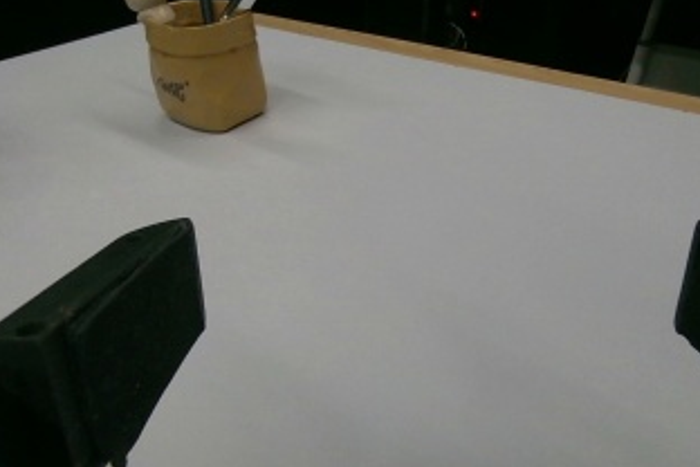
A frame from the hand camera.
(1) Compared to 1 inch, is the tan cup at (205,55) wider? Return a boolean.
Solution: True
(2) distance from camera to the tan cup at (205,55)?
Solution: It's roughly 12.8 inches from the lens.
